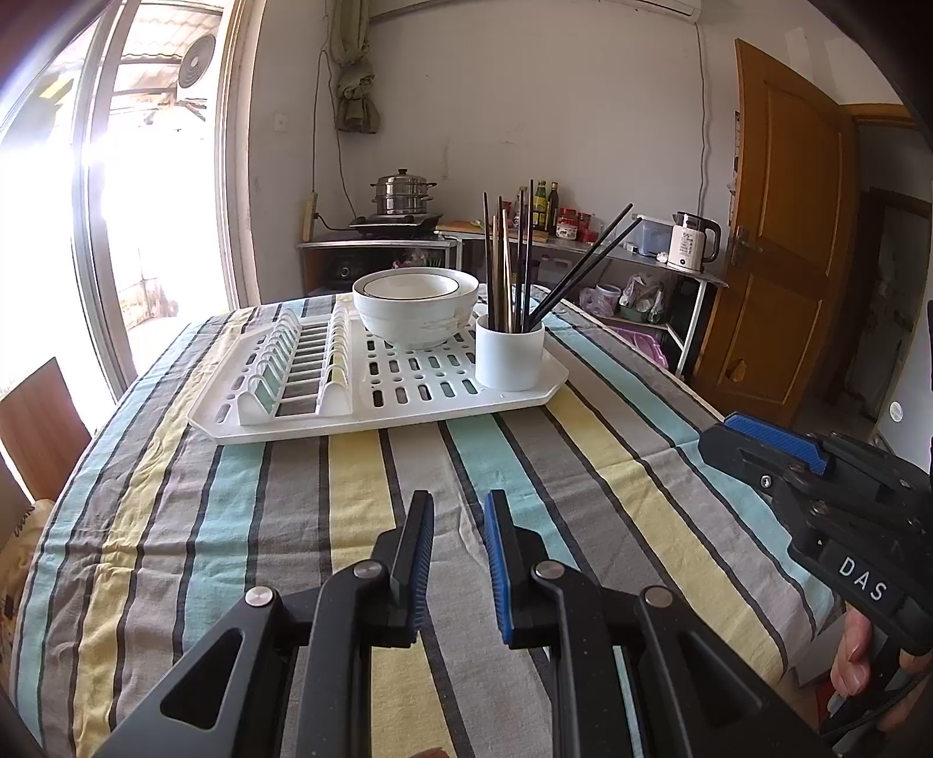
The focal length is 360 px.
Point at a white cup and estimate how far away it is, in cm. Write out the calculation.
Position in the image: (507, 359)
Edges: (476, 351), (542, 357)
Size in pixels = √((542 - 476)² + (357 - 351)²) = 66 px
Real size ≈ 6.4 cm
Depth = focal length × real size / size in pixels = 360 × 6.4 / 66 = 34.9 cm
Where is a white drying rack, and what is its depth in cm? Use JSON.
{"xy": [263, 393], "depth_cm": 30.8}
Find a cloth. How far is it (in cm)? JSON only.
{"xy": [167, 522], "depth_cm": 19.4}
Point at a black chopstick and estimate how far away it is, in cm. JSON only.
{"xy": [542, 309], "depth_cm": 34.4}
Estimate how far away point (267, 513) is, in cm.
21.9
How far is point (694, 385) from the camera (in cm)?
143.6
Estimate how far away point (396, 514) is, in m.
0.232
